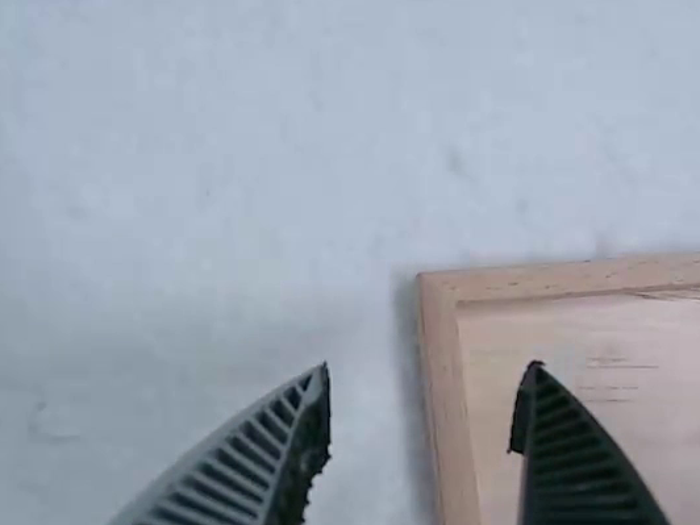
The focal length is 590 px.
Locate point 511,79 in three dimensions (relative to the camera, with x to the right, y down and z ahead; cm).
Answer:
(5.3, -6.0, 19.7)

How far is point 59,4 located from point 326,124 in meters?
0.09

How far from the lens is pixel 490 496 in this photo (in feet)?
0.54

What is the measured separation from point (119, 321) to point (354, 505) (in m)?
0.08

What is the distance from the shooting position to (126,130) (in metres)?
0.18

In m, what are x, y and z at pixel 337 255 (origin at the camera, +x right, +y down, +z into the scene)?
(-0.004, -0.002, 0.178)

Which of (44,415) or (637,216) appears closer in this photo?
(44,415)

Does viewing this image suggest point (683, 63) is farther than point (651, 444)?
Yes

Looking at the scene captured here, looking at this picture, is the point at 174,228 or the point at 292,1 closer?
the point at 174,228

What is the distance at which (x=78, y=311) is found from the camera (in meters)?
0.17

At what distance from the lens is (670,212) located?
189mm

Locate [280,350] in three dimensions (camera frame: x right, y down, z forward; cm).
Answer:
(-2.0, 2.5, 17.0)

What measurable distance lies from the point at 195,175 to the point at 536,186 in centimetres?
10.6

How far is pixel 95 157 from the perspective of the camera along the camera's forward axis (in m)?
0.18

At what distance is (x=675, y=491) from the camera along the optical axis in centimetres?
16.7

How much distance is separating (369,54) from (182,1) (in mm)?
62

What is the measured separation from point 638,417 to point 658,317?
1.23 inches

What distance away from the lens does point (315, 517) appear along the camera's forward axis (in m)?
0.16

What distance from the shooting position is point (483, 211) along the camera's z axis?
0.18 metres

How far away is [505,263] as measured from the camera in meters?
0.18

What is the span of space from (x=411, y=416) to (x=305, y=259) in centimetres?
5.5
